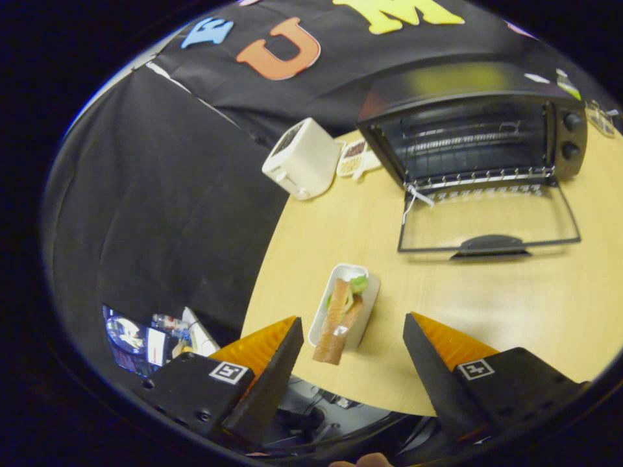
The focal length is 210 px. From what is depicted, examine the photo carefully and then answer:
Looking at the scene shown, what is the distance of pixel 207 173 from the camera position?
0.842 metres

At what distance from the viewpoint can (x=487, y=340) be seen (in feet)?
0.495

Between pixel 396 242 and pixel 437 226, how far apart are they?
79 millimetres

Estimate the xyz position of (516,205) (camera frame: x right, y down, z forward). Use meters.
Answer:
(0.299, -0.051, 0.193)

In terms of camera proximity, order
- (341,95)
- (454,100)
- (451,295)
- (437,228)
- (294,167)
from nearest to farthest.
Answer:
(454,100), (451,295), (437,228), (294,167), (341,95)

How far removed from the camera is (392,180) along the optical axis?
1.339 feet

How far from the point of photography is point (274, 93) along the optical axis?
60.6 centimetres

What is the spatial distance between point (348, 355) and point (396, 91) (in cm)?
49.8

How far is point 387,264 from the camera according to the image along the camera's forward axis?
1.070 feet

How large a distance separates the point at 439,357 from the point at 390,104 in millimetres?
315

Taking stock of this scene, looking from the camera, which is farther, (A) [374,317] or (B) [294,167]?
(B) [294,167]

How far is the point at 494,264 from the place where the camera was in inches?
7.87

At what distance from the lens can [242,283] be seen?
3.735ft

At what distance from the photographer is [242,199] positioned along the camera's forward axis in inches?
38.28

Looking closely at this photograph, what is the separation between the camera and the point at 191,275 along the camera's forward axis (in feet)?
3.268

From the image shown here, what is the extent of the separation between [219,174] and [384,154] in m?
0.814

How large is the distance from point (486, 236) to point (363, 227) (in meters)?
0.236

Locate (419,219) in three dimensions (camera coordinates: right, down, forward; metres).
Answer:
(0.179, -0.028, 0.316)

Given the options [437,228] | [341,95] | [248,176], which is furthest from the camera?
[248,176]

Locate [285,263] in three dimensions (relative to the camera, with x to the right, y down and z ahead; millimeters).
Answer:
(-66, 84, 519)

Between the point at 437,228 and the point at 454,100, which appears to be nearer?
the point at 454,100

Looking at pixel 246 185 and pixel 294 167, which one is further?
pixel 246 185

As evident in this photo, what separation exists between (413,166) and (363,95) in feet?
1.484
